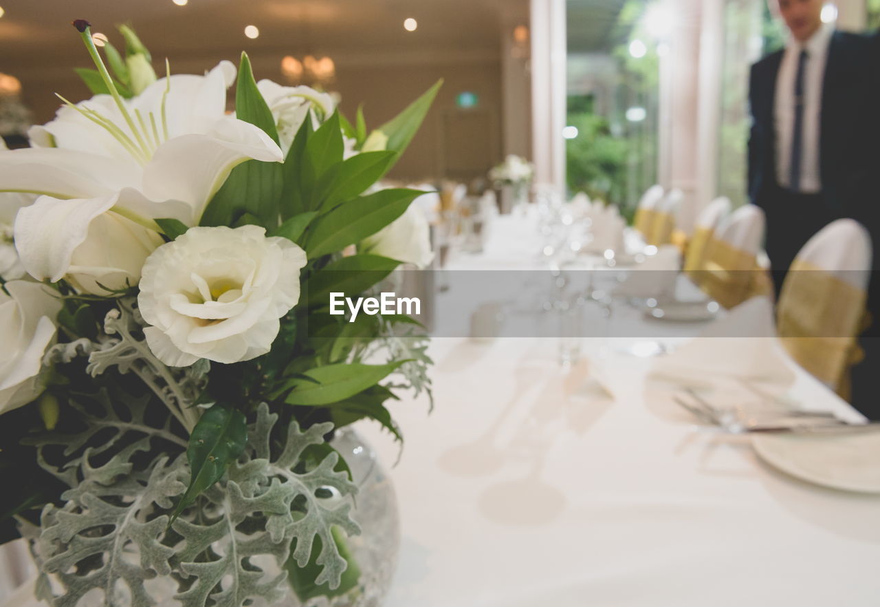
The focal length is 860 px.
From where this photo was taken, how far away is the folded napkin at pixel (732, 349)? It's about 1.55 m away.
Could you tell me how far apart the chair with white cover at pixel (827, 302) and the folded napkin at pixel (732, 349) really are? Estimated: 0.68 m.
